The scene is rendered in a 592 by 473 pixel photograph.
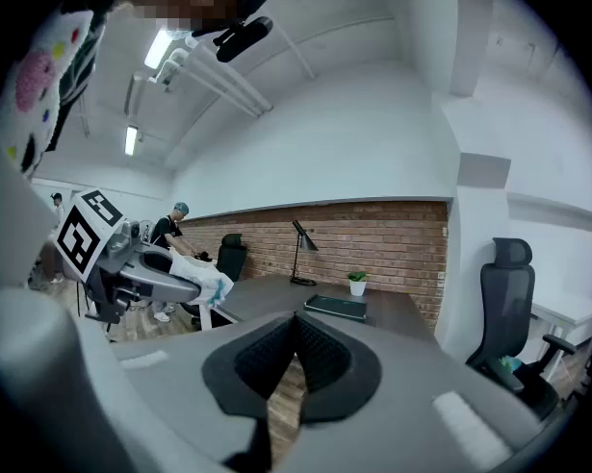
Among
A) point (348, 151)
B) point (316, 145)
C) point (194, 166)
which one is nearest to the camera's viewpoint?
point (348, 151)

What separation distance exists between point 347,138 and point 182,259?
1.369 m

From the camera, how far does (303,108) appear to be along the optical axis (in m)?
1.309

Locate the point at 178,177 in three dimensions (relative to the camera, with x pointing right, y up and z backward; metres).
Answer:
(-3.388, 1.732, -3.366)

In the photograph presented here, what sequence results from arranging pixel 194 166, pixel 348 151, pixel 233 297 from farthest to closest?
pixel 194 166 > pixel 348 151 > pixel 233 297

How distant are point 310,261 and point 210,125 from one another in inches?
123.01

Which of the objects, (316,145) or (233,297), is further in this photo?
(316,145)

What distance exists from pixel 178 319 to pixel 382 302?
2.289 meters

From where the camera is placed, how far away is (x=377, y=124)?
36.55 inches

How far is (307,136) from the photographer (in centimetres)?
126.0

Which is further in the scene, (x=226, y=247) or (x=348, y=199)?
(x=226, y=247)

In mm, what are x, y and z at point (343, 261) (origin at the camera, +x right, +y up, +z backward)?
(388, -210, -1157)

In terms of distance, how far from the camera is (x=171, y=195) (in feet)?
11.745

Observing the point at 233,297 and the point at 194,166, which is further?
the point at 194,166

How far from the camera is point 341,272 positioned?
3.795 ft

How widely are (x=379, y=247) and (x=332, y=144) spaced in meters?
0.943

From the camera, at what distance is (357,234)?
1115mm

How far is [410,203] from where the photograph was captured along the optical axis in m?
0.920

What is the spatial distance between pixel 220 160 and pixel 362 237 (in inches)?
93.05

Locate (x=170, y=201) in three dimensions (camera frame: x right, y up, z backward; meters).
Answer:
(-3.810, 1.090, -3.565)

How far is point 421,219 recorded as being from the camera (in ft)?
2.877

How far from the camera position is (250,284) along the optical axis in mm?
1056

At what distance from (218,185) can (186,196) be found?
1.527 meters
